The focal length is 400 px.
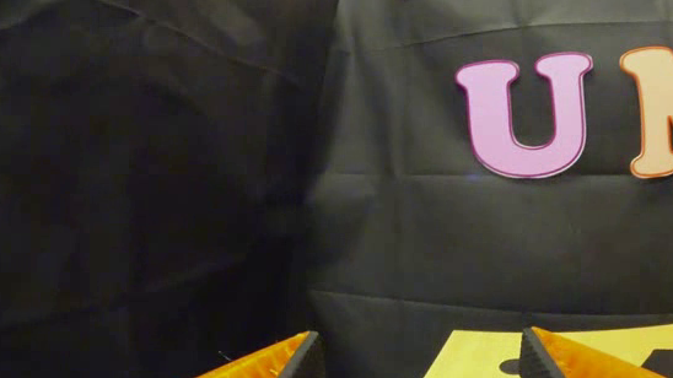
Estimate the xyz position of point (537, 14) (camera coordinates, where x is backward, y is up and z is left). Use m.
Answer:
(-0.681, 0.433, -0.423)

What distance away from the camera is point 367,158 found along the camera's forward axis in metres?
0.97

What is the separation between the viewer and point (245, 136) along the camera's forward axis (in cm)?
67.5

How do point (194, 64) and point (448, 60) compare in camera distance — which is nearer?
point (194, 64)

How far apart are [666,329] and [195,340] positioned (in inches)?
31.75

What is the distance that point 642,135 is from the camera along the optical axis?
0.57m

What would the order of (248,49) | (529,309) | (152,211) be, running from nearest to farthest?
(152,211) → (248,49) → (529,309)

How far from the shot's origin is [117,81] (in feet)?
1.32

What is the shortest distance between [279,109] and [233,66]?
17.4 centimetres

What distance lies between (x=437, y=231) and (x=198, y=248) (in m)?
0.54

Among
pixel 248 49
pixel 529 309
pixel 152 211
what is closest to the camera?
pixel 152 211

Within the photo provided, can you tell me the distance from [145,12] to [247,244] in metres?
0.47

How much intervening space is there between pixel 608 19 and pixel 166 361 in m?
1.06

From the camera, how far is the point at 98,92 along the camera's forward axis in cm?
38.0

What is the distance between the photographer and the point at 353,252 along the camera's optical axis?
971 millimetres

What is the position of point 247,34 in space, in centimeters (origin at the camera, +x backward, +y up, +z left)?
(-63.1, 30.1, 17.1)

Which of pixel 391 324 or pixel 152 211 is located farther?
pixel 391 324

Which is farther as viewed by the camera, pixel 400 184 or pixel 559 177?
pixel 400 184

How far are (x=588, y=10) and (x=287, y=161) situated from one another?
753 millimetres

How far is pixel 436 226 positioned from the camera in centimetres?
87.3

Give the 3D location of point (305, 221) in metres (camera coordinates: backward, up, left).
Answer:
(-0.969, -0.093, 0.080)

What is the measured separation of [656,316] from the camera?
0.57 metres

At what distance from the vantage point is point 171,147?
50.9 cm
